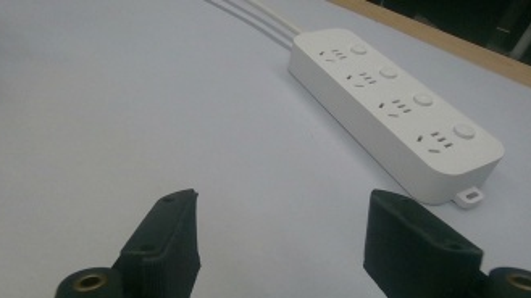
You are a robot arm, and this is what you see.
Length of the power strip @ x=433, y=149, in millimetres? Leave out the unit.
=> 193
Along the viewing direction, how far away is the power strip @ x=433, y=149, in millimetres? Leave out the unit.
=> 237
